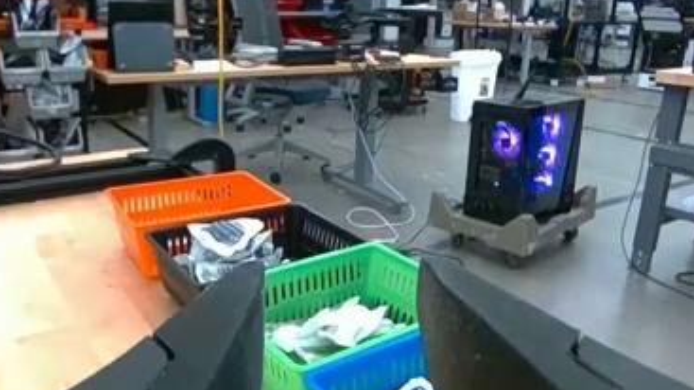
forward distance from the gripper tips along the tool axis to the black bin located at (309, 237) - 406 mm
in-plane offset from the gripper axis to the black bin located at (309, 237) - right 15 mm; down 191 mm
